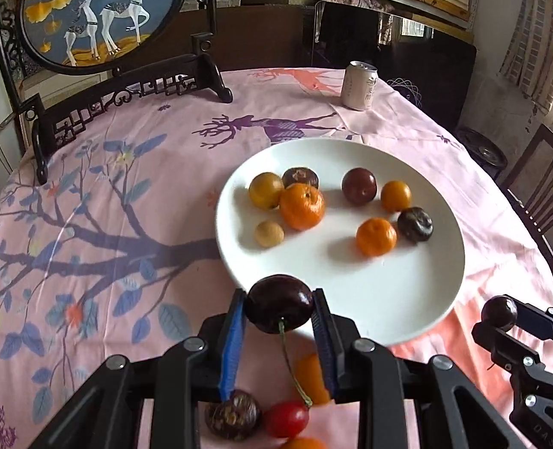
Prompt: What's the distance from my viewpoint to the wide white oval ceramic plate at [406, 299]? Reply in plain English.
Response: From the lens, the wide white oval ceramic plate at [406, 299] is about 0.22 m away.

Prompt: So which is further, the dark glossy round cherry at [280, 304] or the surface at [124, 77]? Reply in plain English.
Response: Of the dark glossy round cherry at [280, 304] and the surface at [124, 77], the one with the larger depth is the surface at [124, 77].

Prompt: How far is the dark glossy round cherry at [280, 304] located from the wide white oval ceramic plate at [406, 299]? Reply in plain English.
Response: A straight line from the dark glossy round cherry at [280, 304] to the wide white oval ceramic plate at [406, 299] would be 0.17 m long.

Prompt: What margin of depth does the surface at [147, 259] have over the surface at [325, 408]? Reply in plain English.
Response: How much farther the surface at [147, 259] is than the surface at [325, 408] from the camera: 0.07 m.

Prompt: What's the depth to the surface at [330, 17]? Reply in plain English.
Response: The z-distance from the camera to the surface at [330, 17] is 2.36 m.

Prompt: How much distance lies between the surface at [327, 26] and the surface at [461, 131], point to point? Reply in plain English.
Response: The surface at [327, 26] and the surface at [461, 131] are 2.37 m apart.

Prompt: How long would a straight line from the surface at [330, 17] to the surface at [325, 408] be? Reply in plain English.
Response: From the surface at [330, 17] to the surface at [325, 408] it is 3.45 m.

